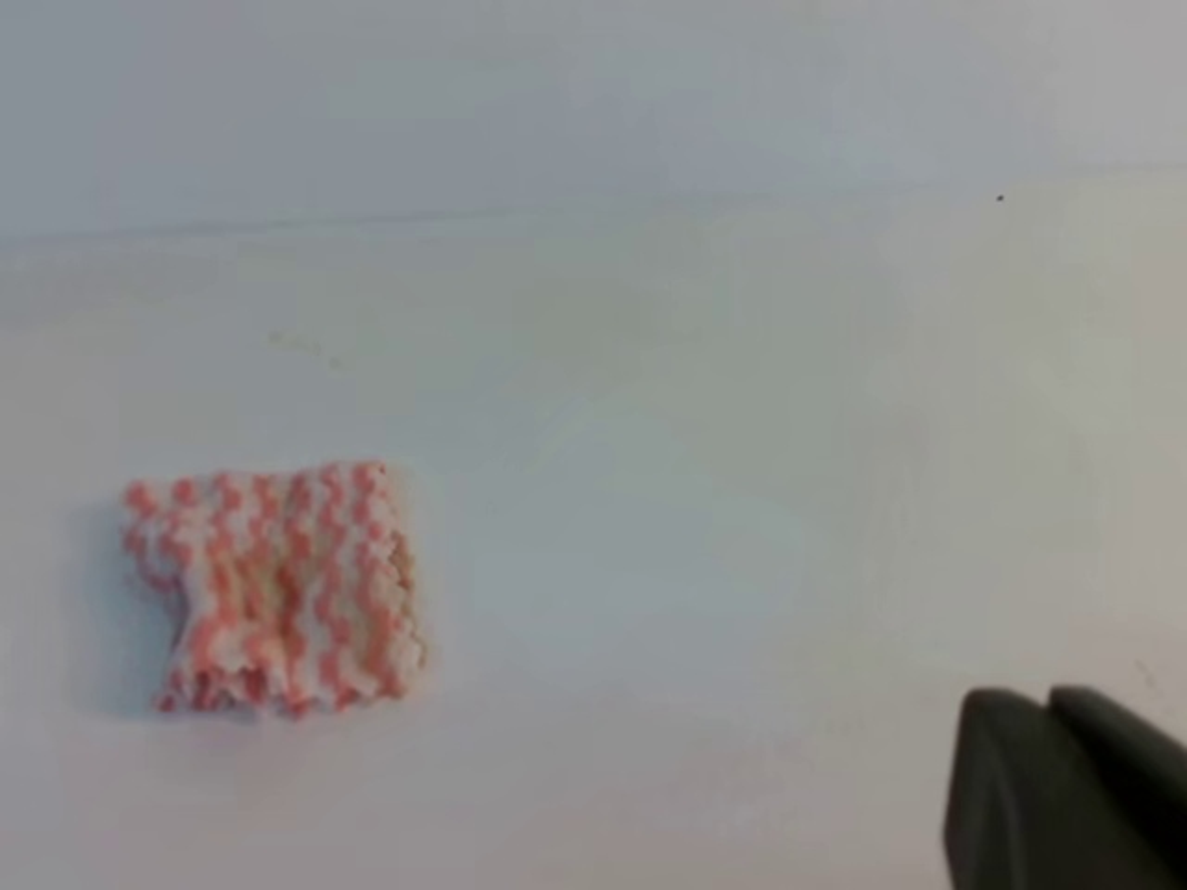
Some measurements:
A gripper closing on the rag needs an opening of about 7.6 centimeters.
